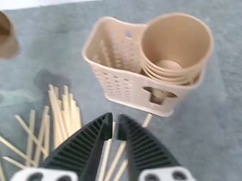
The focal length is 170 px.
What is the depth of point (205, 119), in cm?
32.9
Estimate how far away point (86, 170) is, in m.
0.080
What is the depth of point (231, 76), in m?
0.358
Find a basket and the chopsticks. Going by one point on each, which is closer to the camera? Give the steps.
Basket: pixel (117, 71), depth ≈ 20.5 cm
Chopsticks: pixel (60, 113), depth ≈ 34.4 cm
Compare the depths: 20.5 < 34.4
Closer: basket
